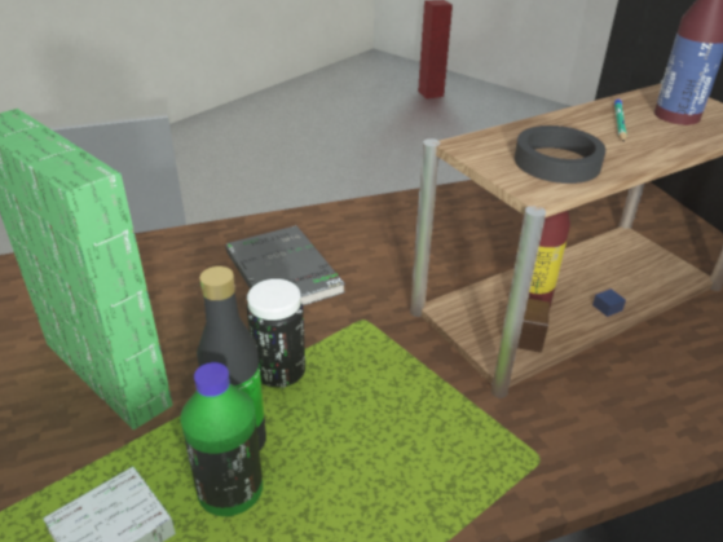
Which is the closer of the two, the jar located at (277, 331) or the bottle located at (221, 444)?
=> the bottle
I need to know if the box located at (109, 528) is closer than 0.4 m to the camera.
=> no
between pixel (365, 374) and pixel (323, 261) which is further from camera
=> pixel (323, 261)
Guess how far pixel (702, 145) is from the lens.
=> 0.799 m
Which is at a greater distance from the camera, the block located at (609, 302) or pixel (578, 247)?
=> pixel (578, 247)
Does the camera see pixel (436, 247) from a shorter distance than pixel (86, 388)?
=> no
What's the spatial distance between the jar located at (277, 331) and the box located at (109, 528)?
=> 0.259 m
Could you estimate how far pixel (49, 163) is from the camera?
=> 0.625 m
